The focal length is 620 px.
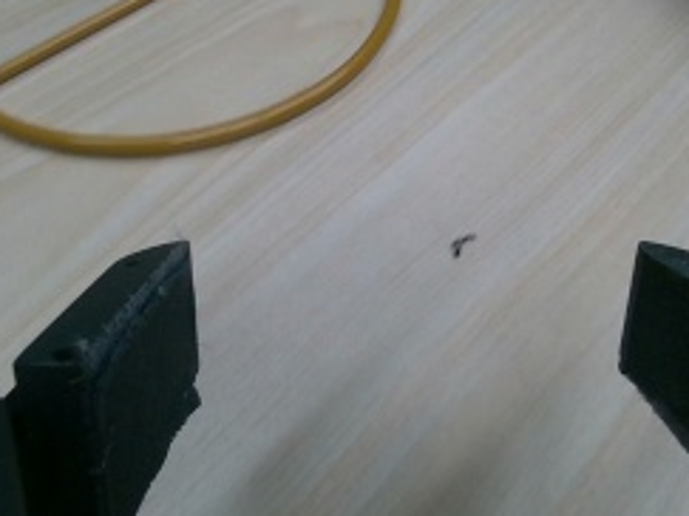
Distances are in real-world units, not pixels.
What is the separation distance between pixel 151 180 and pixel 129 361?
0.356 ft

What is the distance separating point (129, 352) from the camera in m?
0.07

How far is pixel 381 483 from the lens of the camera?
0.425 feet

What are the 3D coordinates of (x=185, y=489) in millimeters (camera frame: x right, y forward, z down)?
(-33, 130, 48)

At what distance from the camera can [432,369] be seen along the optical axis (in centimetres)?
14.2

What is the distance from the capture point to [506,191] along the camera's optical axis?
0.549 feet

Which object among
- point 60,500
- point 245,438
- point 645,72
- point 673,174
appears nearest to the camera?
point 60,500

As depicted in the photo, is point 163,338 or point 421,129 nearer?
point 163,338

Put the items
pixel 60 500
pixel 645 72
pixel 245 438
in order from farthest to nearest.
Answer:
pixel 645 72 → pixel 245 438 → pixel 60 500

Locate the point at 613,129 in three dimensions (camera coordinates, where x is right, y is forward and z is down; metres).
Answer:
(0.079, 0.178, -0.038)

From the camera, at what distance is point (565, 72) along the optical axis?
0.624ft

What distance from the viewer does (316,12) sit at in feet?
0.68

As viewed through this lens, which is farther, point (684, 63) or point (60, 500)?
point (684, 63)

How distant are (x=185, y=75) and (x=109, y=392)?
0.15 meters

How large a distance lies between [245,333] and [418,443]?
4.8cm

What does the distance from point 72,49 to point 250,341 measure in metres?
0.12

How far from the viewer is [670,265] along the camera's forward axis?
86 millimetres

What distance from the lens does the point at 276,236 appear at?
0.16 m

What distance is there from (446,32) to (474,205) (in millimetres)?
71

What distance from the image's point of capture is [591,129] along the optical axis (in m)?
0.18

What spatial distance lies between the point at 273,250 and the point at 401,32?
9.2 cm

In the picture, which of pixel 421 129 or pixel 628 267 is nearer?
pixel 628 267

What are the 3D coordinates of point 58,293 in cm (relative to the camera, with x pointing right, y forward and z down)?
(-7.1, 15.5, 0.9)
